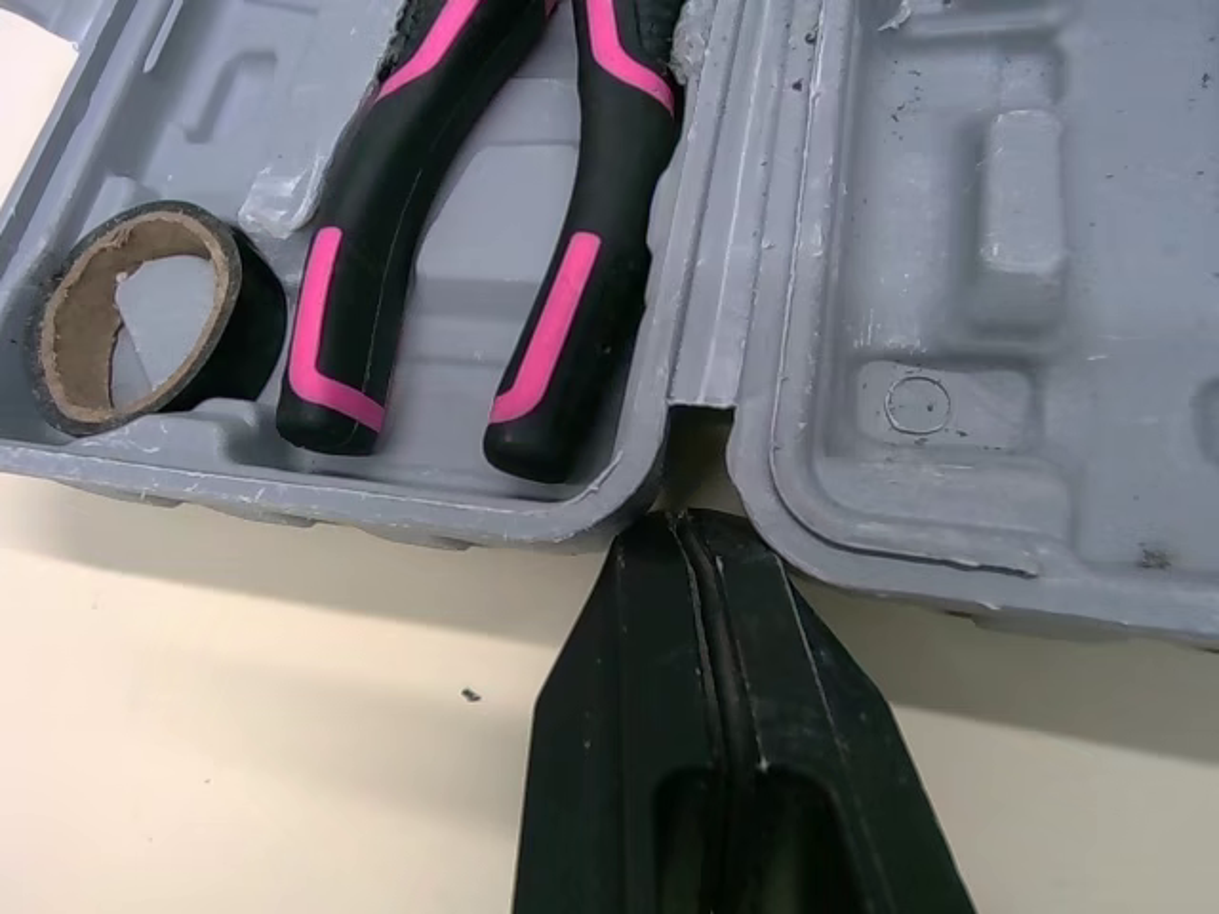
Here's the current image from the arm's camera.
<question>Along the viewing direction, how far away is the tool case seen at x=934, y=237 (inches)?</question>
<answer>3.7 inches from the camera.</answer>
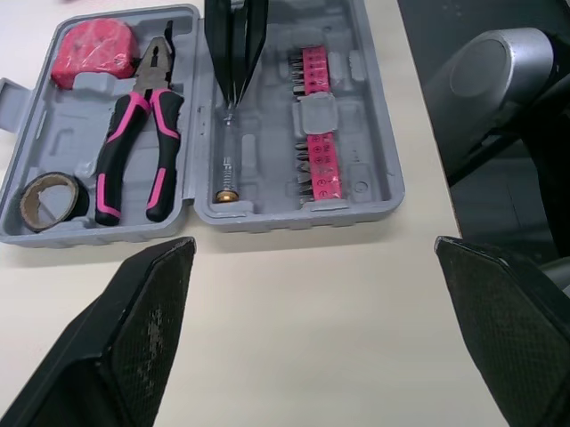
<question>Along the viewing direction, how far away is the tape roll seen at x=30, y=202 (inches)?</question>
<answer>8.6 inches from the camera.</answer>
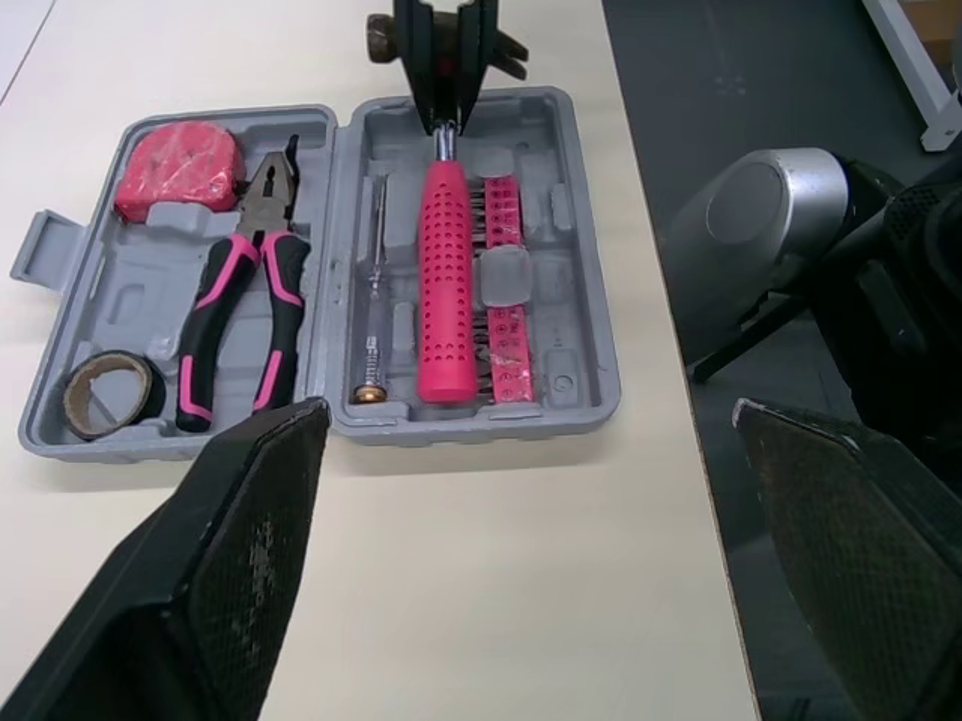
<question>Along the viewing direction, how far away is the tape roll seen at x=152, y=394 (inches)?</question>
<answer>9.8 inches from the camera.</answer>
